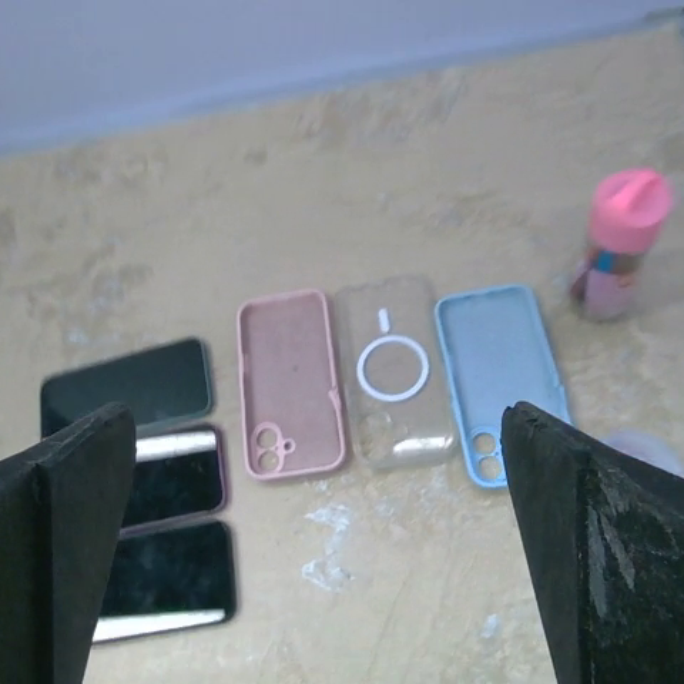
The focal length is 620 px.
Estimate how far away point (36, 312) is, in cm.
56.9
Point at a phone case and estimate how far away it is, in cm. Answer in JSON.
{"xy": [294, 442], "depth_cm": 46.6}
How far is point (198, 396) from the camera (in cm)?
49.1
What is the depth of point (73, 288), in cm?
57.2
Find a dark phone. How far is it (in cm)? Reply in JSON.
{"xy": [173, 592], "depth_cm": 43.2}
